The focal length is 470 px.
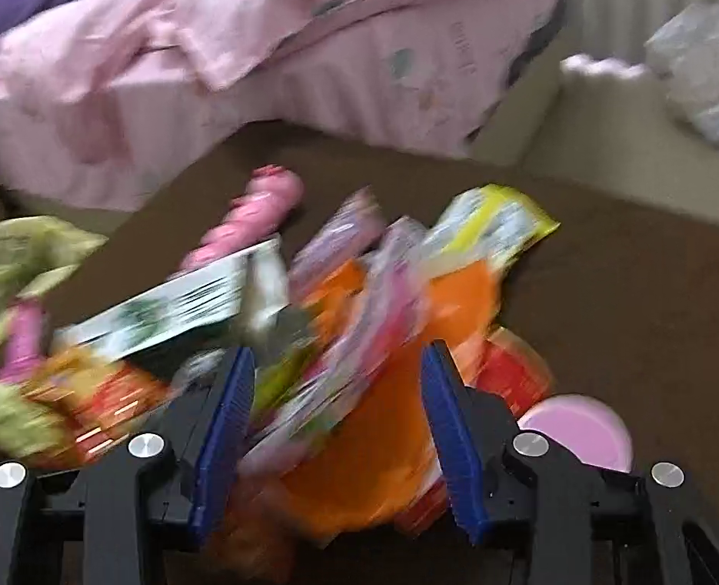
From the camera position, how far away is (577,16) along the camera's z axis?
1638 mm

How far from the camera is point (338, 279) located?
24.9 cm

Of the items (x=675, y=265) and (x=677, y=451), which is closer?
(x=677, y=451)

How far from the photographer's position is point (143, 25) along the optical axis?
590mm

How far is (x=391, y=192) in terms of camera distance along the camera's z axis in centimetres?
38.0

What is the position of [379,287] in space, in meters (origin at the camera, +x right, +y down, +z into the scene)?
(0.007, -0.002, 0.177)

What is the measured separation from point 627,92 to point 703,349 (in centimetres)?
170.8

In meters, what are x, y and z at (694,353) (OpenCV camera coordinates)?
(0.211, 0.045, 0.245)

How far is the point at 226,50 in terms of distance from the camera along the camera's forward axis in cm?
40.8

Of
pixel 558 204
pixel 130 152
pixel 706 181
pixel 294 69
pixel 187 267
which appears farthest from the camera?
pixel 706 181

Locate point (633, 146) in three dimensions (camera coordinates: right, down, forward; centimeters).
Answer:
(86.6, -42.9, 126.4)

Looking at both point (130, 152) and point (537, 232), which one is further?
point (130, 152)

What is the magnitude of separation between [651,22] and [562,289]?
1935 mm

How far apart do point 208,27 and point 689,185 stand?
1295 millimetres

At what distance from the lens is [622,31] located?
1.57 m

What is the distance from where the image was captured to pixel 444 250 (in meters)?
0.31

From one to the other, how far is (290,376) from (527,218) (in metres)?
0.22

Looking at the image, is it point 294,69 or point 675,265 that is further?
point 294,69

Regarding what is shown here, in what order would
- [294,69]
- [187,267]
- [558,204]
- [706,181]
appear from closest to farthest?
[187,267]
[558,204]
[294,69]
[706,181]

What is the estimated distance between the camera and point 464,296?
0.664 feet

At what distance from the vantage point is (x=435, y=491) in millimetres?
176

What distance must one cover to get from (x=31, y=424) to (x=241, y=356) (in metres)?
0.19

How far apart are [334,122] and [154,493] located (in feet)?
1.56
